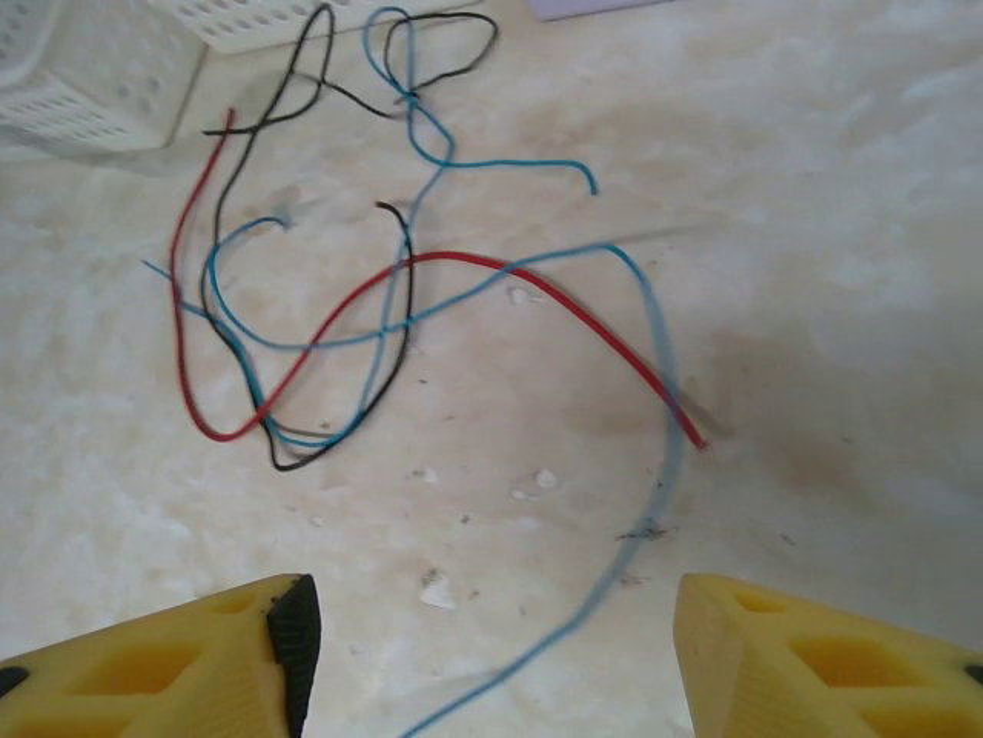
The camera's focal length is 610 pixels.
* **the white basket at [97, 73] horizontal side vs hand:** left
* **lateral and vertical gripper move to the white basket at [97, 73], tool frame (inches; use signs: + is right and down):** (-8.6, -3.1)
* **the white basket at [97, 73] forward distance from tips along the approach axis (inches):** 12.0
